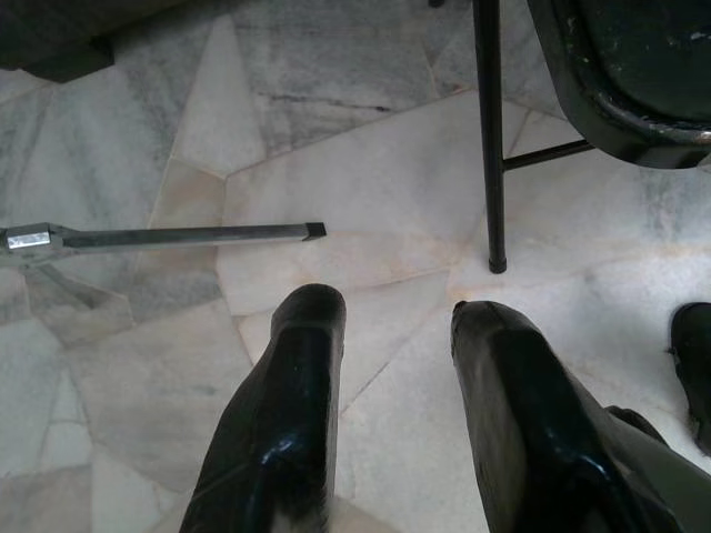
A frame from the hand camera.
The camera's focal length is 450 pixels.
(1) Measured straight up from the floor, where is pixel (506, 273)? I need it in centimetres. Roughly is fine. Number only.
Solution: 0
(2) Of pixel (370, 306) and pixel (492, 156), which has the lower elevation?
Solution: pixel (370, 306)
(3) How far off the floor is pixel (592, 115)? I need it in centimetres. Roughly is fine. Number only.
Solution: 40
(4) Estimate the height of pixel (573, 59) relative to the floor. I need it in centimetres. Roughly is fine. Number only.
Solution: 41
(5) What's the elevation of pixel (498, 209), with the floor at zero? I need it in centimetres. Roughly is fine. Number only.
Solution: 15
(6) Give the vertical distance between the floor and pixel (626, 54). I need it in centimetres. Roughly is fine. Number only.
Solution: 40
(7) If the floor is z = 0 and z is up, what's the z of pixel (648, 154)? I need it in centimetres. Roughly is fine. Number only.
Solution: 40
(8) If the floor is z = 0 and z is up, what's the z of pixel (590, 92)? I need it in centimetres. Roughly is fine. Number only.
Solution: 40
